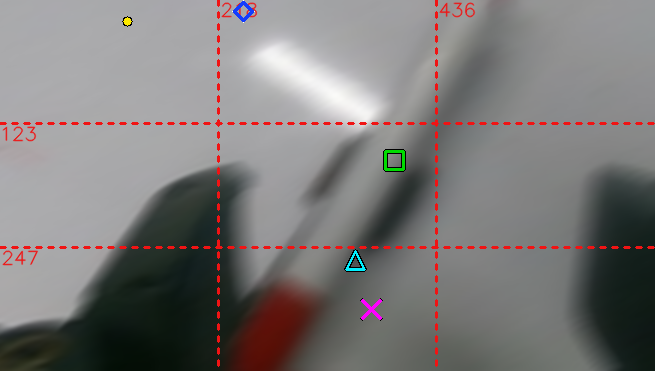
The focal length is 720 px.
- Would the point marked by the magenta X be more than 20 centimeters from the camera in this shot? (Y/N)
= N
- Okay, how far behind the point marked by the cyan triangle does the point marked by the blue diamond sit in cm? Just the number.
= 2.5
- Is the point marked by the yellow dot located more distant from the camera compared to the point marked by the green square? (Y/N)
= Y
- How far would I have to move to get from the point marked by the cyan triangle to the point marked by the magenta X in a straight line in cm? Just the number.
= 1.1
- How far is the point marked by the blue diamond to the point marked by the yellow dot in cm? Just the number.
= 2.8
